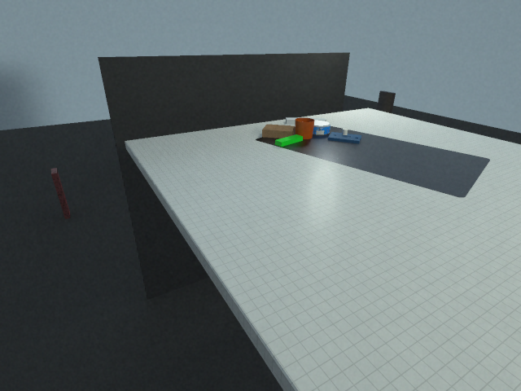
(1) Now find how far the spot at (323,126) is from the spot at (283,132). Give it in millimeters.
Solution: 147 mm.
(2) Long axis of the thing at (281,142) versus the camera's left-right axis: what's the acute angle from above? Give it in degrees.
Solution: 42 degrees.
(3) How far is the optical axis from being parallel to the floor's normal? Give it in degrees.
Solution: 63 degrees.
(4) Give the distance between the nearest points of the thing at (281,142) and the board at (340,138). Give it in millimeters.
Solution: 86 mm.
